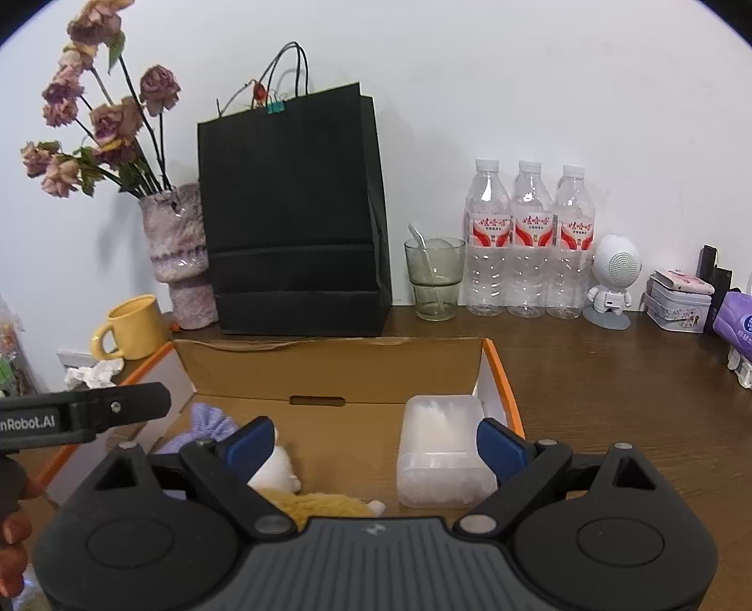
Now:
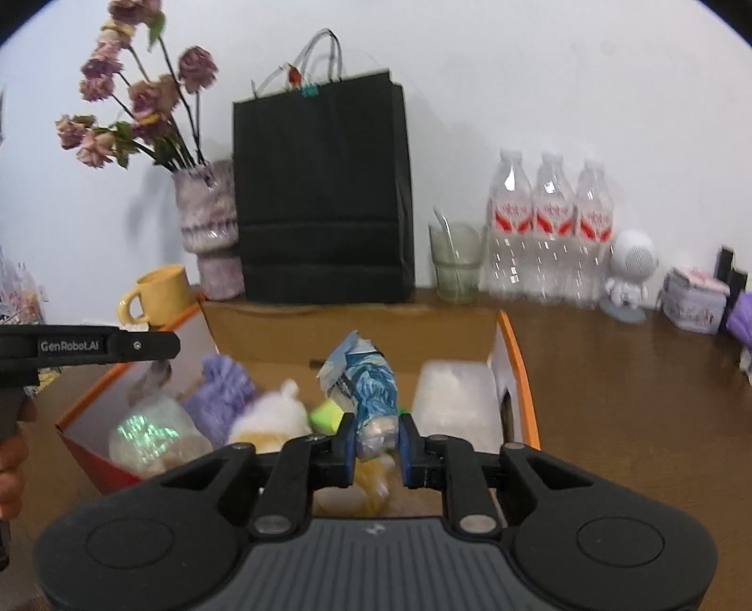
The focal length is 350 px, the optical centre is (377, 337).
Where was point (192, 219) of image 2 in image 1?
[161, 248]
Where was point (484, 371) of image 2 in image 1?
[471, 401]
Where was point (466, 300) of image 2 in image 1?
[446, 317]
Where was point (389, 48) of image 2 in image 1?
[357, 59]
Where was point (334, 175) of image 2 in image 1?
[304, 196]
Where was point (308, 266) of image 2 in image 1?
[282, 292]
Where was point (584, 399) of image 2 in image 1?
[575, 418]
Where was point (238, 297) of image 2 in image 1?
[212, 326]
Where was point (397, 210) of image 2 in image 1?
[371, 231]
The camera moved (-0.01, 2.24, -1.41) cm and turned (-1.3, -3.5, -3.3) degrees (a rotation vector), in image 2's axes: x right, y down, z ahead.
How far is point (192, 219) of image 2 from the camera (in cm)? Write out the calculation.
Match in image 1: (161, 248)
Lens distortion: too large to triangulate
Depth ≈ 49.2 cm
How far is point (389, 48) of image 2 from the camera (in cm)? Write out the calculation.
Match in image 1: (357, 59)
Lens distortion: too large to triangulate
Depth ≈ 40.4 cm
